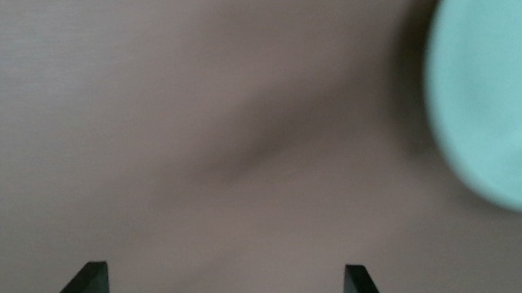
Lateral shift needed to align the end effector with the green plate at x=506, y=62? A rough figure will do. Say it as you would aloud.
Sixteen centimetres right
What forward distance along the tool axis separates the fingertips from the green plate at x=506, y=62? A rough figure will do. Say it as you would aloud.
Eight centimetres
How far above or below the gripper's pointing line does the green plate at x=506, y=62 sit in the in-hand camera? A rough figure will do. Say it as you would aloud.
Nine centimetres up
